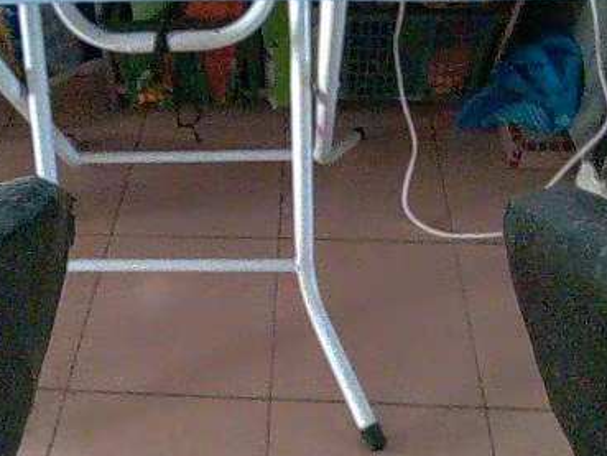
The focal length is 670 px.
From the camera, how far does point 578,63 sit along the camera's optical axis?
114.4 centimetres

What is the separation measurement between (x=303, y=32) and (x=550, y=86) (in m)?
0.56

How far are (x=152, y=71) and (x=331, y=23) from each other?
1.909 ft

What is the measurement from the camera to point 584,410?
0.09 metres

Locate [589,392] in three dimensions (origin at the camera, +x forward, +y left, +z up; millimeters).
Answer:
(83, -34, -19)

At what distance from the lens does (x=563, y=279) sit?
0.09m

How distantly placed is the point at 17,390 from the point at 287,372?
0.89 m

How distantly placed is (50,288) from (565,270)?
0.07 m

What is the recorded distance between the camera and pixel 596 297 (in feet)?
0.26

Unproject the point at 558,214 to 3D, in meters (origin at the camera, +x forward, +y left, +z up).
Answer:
(0.091, -0.033, 0.002)

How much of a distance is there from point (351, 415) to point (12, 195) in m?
0.87

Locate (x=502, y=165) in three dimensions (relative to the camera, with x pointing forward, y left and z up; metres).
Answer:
(1.213, -0.351, 0.113)

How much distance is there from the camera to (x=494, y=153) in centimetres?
123.4

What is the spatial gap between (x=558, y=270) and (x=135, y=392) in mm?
913

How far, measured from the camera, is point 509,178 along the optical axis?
1189mm

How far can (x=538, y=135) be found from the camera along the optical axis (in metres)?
1.25

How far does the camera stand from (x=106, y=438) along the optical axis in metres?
0.90

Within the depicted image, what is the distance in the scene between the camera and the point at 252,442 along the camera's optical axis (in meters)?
0.89
